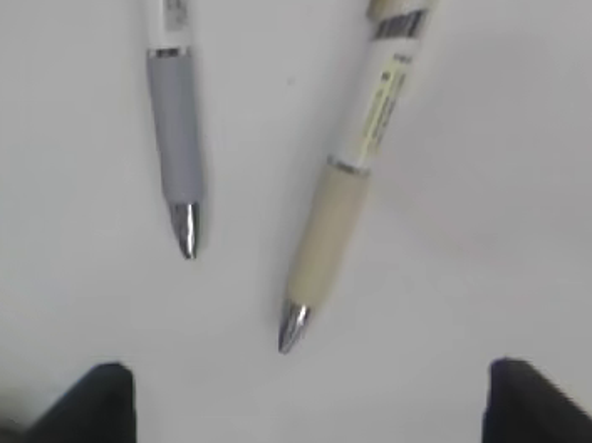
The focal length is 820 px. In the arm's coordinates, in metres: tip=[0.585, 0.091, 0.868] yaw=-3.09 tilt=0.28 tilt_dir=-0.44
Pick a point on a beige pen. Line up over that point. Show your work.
Beige pen: at (368, 114)
Spot straight below the gripper: (400, 238)
Offset right in the image ≈ -0.009 m
Offset up in the image ≈ 0.033 m
Image right, in the arm's axes = (cos(yaw), sin(yaw)) = (cos(-3.09), sin(-3.09)) = (-0.999, -0.052)
Image up, in the arm's axes = (-sin(yaw), cos(yaw)) = (0.052, -0.999)
Move = offset right × image right + offset up × image up = -0.009 × (-0.999, -0.052) + 0.033 × (0.052, -0.999) = (0.011, -0.032) m
Target = tip + move = (0.585, 0.091) + (0.011, -0.032) = (0.596, 0.059) m
Distance to move = √(0.011² + (-0.032)²) = 0.034 m
Lined up already (within 0.02 m)? 0.034 ≥ 0.02, so no
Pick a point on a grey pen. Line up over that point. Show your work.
Grey pen: at (166, 81)
Spot straight below the gripper: (400, 238)
Offset right in the image ≈ -0.061 m
Offset up in the image ≈ 0.040 m
Image right, in the arm's axes = (cos(yaw), sin(yaw)) = (cos(-3.09), sin(-3.09)) = (-0.999, -0.052)
Image up, in the arm's axes = (-sin(yaw), cos(yaw)) = (0.052, -0.999)
Move = offset right × image right + offset up × image up = -0.061 × (-0.999, -0.052) + 0.040 × (0.052, -0.999) = (0.063, -0.037) m
Target = tip + move = (0.585, 0.091) + (0.063, -0.037) = (0.648, 0.054) m
Distance to move = √(0.063² + (-0.037)²) = 0.073 m
Lined up already (within 0.02 m)? 0.073 ≥ 0.02, so no
